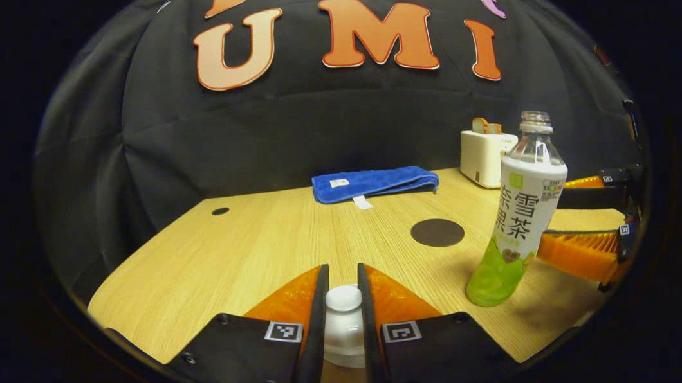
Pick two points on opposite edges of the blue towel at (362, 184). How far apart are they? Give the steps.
Real size ≈ 35.0 cm
Edges: (314, 190), (437, 176)
Size in pixels = √((437 − 314)² + (190 − 176)²) = 124 px
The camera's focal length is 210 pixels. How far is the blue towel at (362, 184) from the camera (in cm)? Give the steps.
Distance = focal length × real size / size in pixels = 210 × 35.0 / 124 = 59.3 cm
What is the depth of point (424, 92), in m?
0.527
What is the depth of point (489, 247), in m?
0.152
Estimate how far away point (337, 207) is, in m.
0.516
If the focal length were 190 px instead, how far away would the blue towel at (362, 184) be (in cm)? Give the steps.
Distance = focal length × real size / size in pixels = 190 × 35.0 / 124 = 53.6 cm
